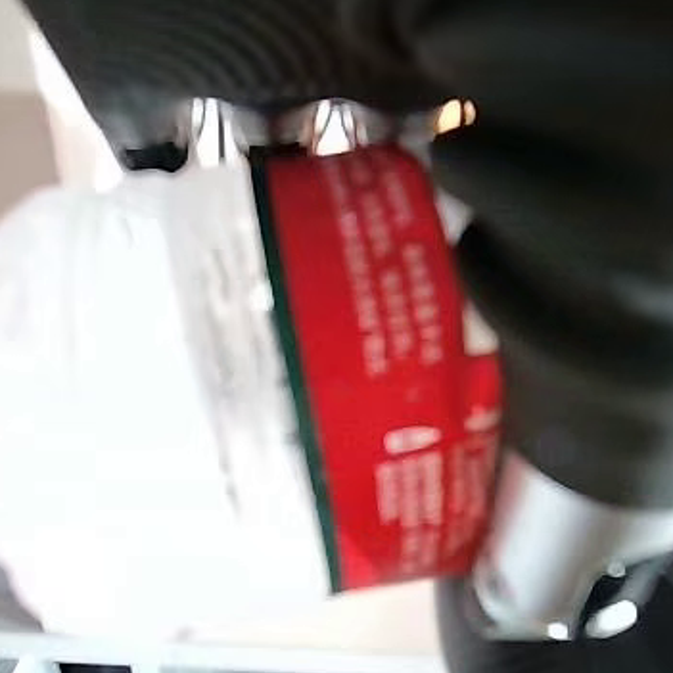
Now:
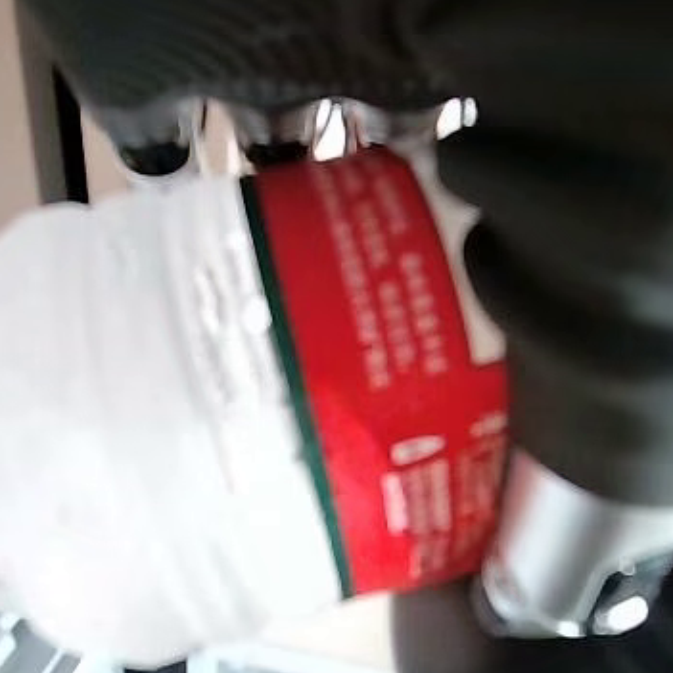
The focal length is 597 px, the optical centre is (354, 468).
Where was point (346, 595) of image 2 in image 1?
moved
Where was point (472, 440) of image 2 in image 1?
moved
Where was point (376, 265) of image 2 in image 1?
moved
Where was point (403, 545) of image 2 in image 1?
moved
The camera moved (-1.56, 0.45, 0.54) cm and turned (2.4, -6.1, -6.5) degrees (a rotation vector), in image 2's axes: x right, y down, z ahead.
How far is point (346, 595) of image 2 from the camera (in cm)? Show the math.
Same point in image 1: it moved, so can't triangulate
Depth ≈ 9.4 cm
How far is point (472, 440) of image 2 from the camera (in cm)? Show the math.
Same point in image 1: it moved, so can't triangulate
Depth ≈ 8.1 cm
